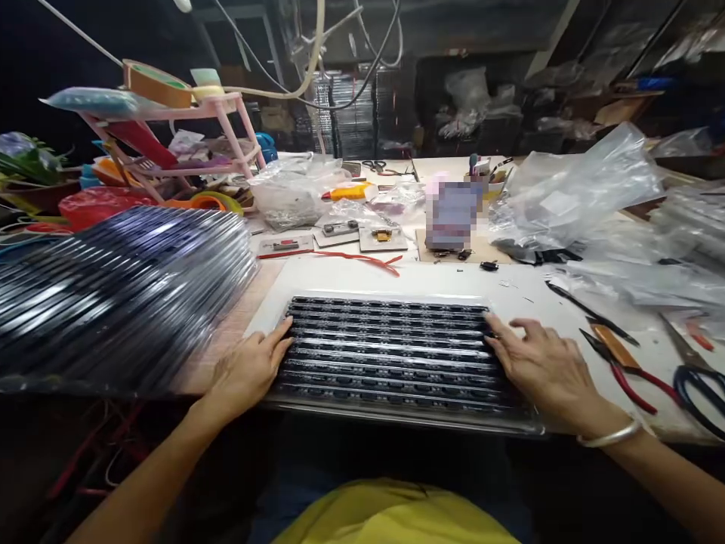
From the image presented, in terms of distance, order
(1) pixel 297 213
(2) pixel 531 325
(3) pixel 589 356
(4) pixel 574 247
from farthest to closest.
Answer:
(1) pixel 297 213 > (4) pixel 574 247 > (3) pixel 589 356 > (2) pixel 531 325

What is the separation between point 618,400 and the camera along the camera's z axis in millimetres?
292

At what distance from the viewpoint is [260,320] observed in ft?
1.185

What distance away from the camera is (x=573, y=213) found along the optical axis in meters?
0.482

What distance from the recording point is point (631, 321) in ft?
1.233

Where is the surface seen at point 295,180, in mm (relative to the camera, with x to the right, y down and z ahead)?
(-165, -298, 563)

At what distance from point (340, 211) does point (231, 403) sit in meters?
0.540

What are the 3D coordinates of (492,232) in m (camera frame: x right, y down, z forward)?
(0.297, -0.123, 0.559)

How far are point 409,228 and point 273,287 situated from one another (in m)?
0.383

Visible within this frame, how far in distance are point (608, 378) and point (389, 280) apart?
0.329m

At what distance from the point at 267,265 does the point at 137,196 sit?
0.461m

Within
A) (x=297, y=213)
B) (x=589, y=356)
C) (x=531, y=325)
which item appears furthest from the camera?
(x=297, y=213)

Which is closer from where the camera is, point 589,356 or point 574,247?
point 589,356

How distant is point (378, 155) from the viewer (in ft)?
7.685

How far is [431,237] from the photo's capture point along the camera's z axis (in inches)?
19.34

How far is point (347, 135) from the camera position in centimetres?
230.4

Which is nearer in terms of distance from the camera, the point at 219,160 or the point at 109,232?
the point at 109,232

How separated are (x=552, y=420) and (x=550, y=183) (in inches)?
22.77

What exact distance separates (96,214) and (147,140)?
259 millimetres

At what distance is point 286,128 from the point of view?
10.200 feet

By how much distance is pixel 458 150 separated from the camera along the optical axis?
2326mm

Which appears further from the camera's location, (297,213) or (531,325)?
(297,213)

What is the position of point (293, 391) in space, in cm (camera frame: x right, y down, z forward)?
(-8.5, 19.2, 28.3)
